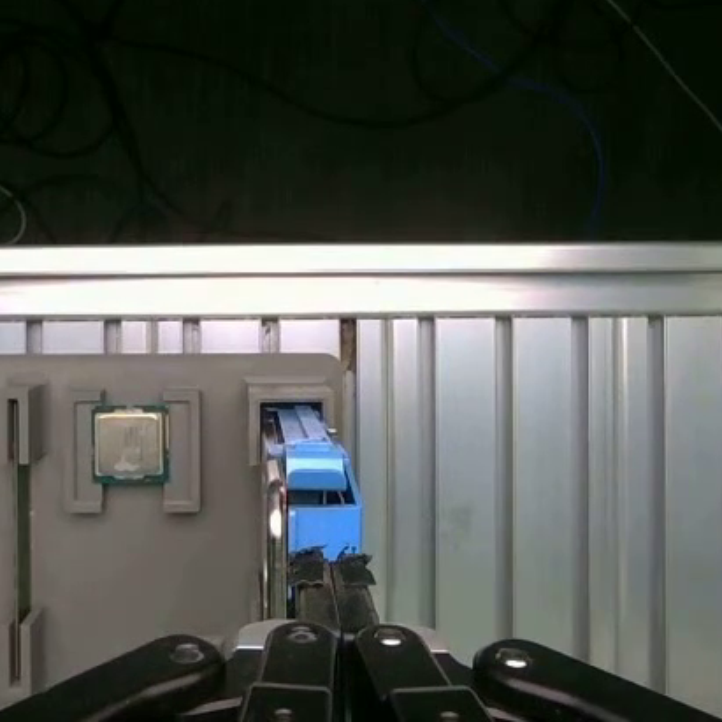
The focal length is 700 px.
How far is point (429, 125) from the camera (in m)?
1.19
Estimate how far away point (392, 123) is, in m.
1.19
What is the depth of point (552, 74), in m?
1.19
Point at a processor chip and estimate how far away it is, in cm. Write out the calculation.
Pixel: (129, 450)
Edges: (130, 408), (130, 482)
Apparent size = 482 − 408 = 74 px
Physical size ≈ 3.6 cm
Depth = focal length × physical size / apparent size = 700 × 3.6 / 74 = 34.1 cm
